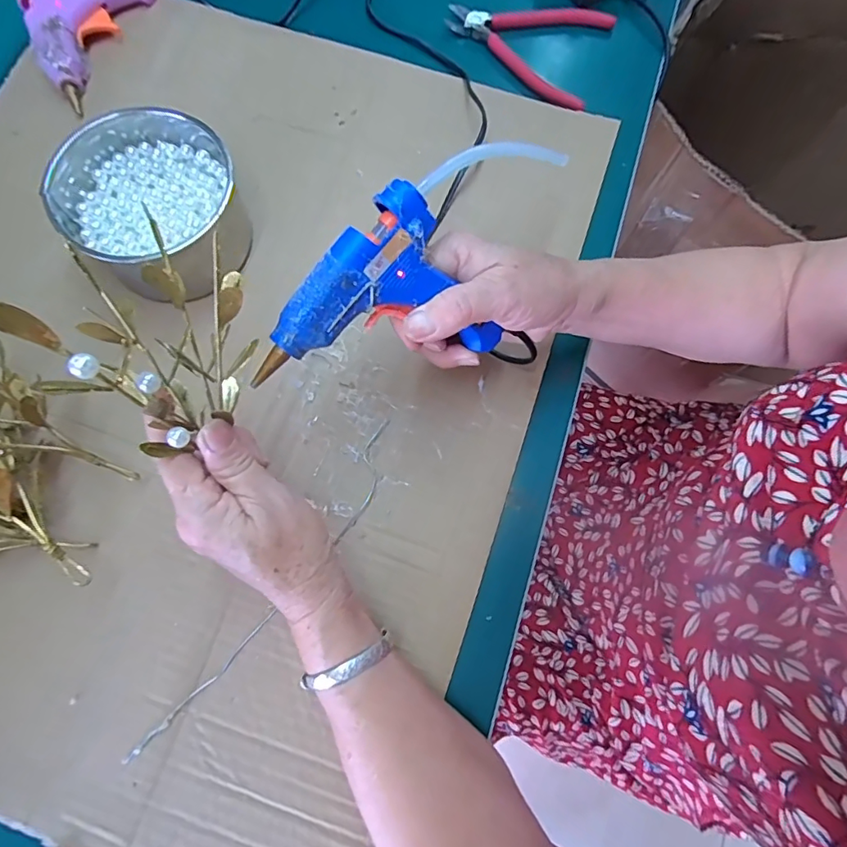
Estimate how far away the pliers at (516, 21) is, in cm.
44.7
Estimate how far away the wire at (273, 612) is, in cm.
32.7
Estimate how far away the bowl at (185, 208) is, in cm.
36.8
